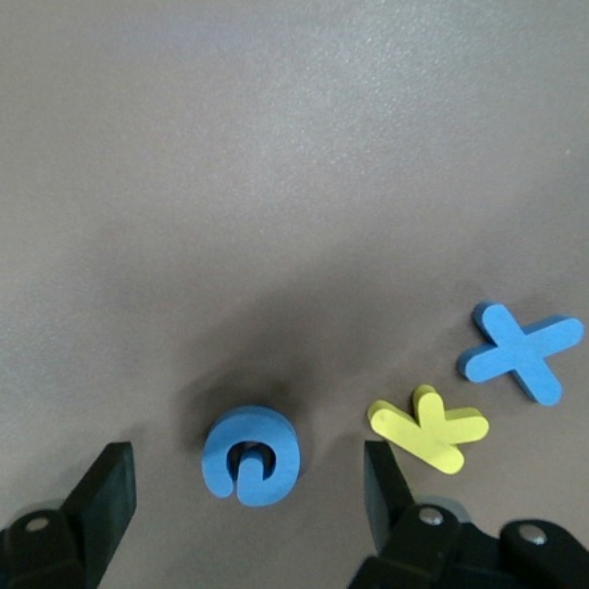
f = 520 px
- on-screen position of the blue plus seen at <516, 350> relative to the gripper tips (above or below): Above.
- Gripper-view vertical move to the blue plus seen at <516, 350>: Up.
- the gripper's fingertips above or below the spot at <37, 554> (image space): Above.
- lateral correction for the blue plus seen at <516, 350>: Right: 8.3 cm.
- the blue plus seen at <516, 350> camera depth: 15.8 cm.
